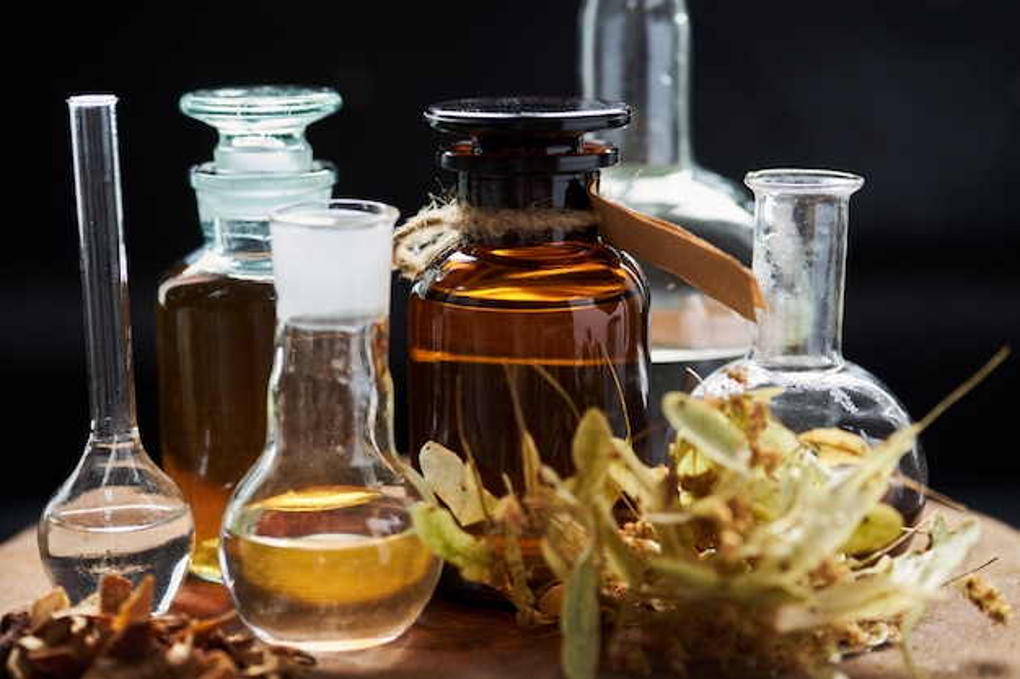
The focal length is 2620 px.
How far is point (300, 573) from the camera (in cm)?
67.1
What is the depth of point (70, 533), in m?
0.712
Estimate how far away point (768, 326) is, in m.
0.732
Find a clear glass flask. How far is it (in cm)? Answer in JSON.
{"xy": [111, 456], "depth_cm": 72.2}
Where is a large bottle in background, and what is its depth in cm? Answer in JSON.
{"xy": [230, 292], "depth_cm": 74.6}
